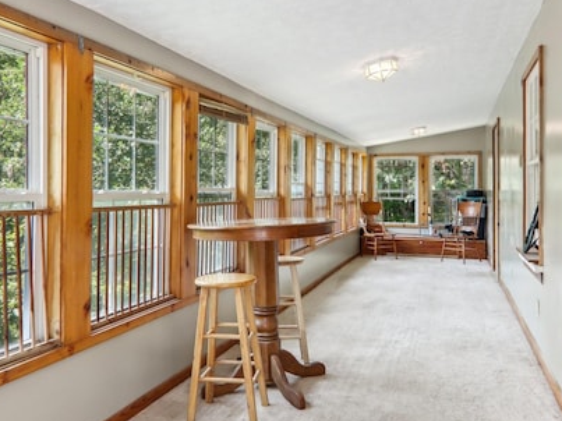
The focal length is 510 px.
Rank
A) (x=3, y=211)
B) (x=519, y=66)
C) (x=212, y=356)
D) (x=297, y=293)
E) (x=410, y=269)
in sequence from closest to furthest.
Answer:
(x=3, y=211) < (x=212, y=356) < (x=297, y=293) < (x=519, y=66) < (x=410, y=269)

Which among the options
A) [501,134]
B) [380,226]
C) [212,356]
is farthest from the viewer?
[380,226]

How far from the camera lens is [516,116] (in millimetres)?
4467

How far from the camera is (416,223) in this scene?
395 inches

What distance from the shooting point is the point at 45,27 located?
81.8 inches

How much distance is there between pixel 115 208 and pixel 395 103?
163 inches

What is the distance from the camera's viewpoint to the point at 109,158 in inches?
105

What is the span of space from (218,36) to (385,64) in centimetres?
155

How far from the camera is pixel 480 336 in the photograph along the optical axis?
4.11 metres

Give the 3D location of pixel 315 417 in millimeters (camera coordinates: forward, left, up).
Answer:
(2622, -176, -1050)

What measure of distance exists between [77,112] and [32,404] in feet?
4.10

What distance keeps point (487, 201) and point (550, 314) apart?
5832 mm

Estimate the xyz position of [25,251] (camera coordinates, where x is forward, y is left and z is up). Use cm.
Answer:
(214, 108, -17)

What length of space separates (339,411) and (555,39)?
2.33m

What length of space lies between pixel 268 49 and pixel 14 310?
7.07 ft

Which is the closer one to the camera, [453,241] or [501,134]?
[501,134]

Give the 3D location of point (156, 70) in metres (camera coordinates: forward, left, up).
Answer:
(2.88, 0.72, 0.81)

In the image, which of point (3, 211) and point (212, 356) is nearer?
point (3, 211)

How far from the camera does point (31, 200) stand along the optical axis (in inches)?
84.4

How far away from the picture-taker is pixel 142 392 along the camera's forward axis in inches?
109

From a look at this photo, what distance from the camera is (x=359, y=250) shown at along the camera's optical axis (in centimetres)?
908

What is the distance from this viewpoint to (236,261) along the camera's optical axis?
4.14 meters

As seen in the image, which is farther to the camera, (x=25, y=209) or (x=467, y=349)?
(x=467, y=349)
